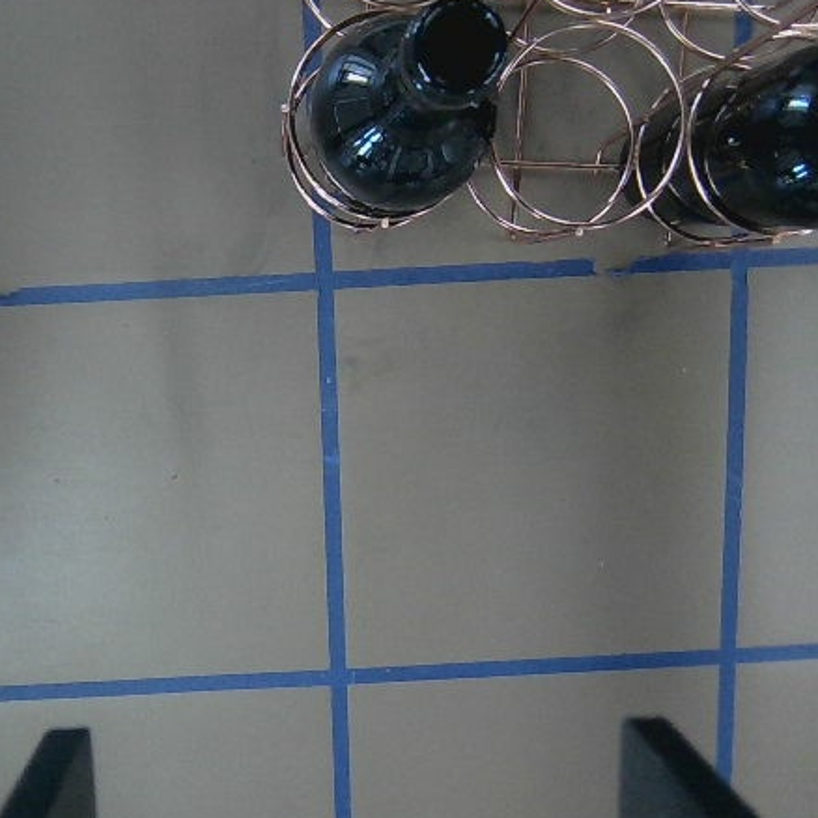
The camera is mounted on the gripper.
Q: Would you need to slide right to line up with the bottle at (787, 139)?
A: Yes
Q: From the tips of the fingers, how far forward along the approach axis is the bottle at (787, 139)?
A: About 7.1 in
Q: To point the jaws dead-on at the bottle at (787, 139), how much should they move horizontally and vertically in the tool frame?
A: 7.0 in right; 5.9 in up
